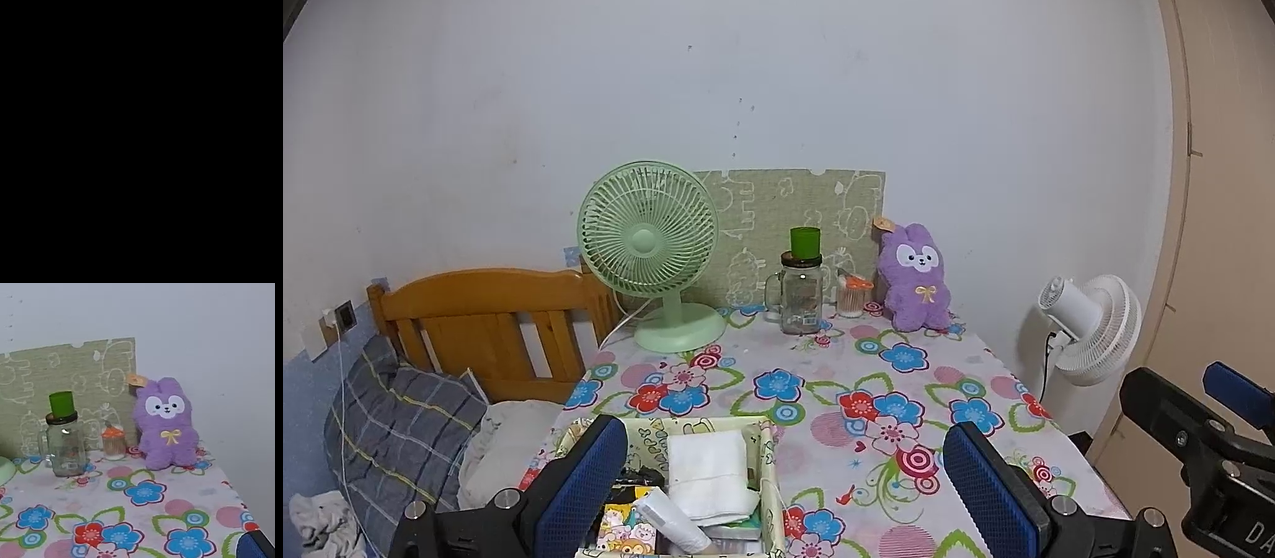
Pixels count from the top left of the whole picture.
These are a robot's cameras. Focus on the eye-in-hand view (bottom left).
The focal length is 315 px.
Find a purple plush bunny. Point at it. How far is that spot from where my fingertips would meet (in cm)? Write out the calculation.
Where the fingertips would meet: pixel (112, 530), depth ≈ 12.9 cm
Purple plush bunny: pixel (165, 423), depth ≈ 69.3 cm
Ahead = object depth - fingertip depth = 69.3 - 12.9 = 56.4 cm
Right of the fingertips ≈ 12.5 cm
Down from the fingertips ≈ -8.2 cm
Total distance = sqrt(ahead^2 + right^2 + down^2) = sqrt(56.4^2 + 12.5^2 + (-8.2)^2) = 58.3 cm
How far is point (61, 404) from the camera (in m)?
0.66
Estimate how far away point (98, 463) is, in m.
0.76
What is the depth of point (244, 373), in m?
0.77
